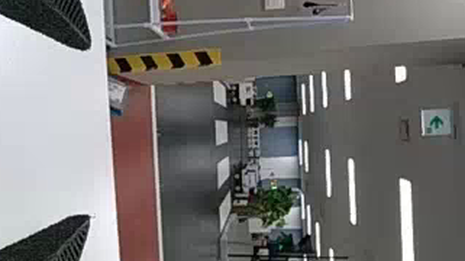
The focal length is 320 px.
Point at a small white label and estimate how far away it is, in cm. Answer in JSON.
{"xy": [436, 118], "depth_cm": 268.3}
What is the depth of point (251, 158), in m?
9.47
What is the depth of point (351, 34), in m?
1.91
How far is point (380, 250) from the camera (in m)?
4.73
